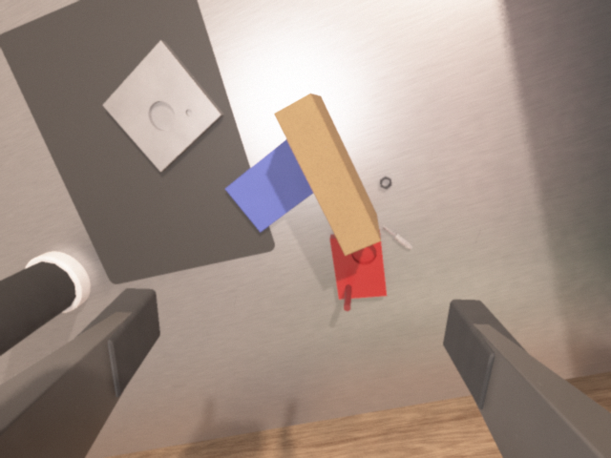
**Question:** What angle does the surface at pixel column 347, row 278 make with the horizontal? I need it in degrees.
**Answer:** about 0°

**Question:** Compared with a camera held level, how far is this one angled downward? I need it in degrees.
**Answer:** about 70°

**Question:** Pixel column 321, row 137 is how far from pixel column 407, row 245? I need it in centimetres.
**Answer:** about 18.5 cm

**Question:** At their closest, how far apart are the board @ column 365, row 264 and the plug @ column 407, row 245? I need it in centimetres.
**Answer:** about 0.5 cm

